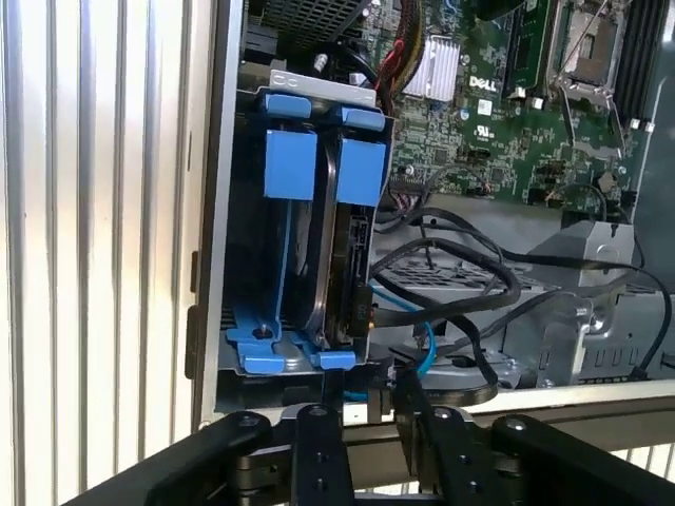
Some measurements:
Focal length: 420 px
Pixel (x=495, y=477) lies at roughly 8 centimetres from the camera.
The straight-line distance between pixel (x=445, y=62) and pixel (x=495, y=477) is 30 centimetres.
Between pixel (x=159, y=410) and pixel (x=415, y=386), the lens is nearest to pixel (x=415, y=386).
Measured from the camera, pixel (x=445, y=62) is 31 centimetres away.
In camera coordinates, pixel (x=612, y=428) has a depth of 23 centimetres.
